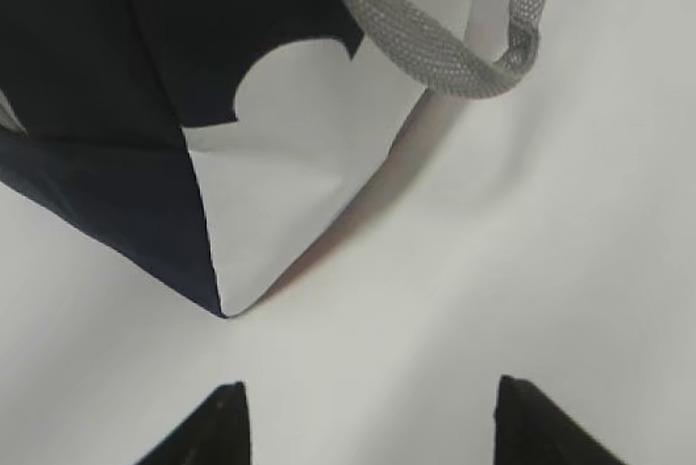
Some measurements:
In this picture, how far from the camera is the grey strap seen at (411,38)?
From the viewpoint of this photo, the grey strap seen at (411,38) is 181 mm away.

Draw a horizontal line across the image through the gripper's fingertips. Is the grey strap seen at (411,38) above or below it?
In the image, the grey strap seen at (411,38) is above the gripper's fingertips.

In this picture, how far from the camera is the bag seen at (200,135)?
From the viewpoint of this photo, the bag seen at (200,135) is 201 mm away.

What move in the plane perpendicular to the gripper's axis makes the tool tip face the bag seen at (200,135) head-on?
Before approaching the bag seen at (200,135), the arm must first move 51 mm left and 34 mm up.

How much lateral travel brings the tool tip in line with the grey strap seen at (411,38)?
The arm's lateral step to align the jaws with the grey strap seen at (411,38) is 13 mm right.

